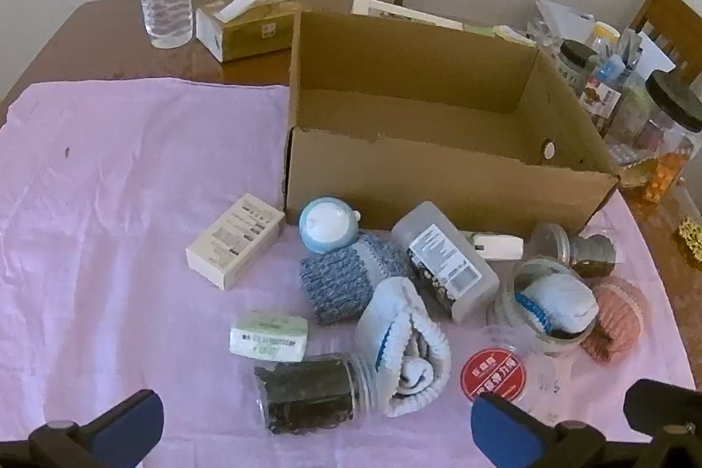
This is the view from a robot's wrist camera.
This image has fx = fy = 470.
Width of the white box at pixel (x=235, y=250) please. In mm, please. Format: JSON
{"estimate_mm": 45}
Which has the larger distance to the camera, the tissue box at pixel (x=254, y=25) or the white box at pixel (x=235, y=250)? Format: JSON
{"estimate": "tissue box"}
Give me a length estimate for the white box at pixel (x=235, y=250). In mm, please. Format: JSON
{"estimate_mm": 81}
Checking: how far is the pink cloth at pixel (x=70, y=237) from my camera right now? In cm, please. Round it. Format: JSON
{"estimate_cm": 37}
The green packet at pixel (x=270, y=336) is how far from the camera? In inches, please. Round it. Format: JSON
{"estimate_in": 11}
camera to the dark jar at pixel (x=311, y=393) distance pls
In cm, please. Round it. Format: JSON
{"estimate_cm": 29}
